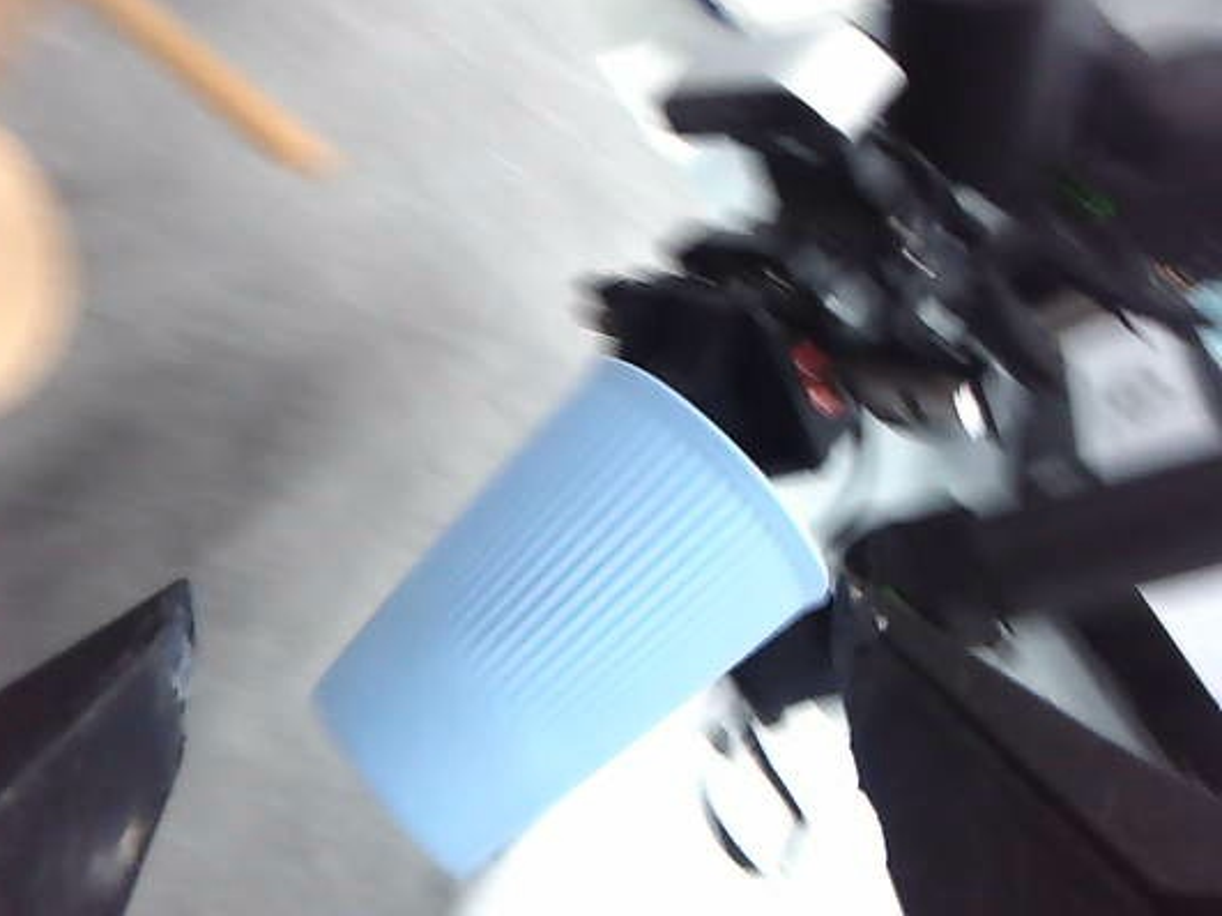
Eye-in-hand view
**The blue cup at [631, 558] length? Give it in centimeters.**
9.8 cm

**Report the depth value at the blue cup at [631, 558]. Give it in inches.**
7.9 in

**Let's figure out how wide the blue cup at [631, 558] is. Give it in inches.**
2.2 in

